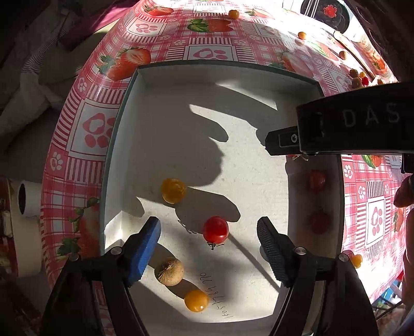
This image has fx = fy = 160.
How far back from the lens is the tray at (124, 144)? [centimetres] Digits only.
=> 14.0
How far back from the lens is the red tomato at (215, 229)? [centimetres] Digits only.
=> 11.7
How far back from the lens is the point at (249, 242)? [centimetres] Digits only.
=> 13.2
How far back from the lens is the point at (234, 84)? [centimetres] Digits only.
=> 16.4
